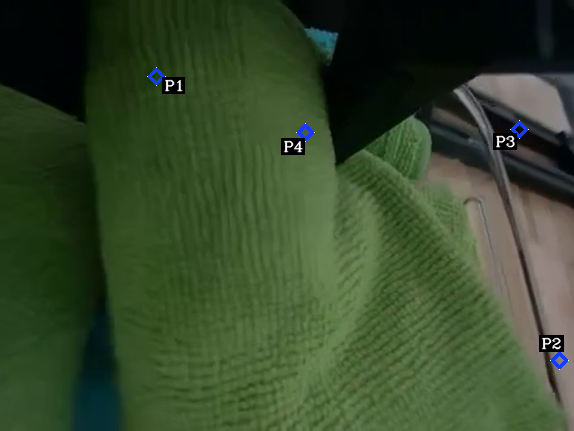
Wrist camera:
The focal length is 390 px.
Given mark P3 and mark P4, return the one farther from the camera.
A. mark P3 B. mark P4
A
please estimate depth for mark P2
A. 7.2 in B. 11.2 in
B
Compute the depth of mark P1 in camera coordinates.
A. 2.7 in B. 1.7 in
A
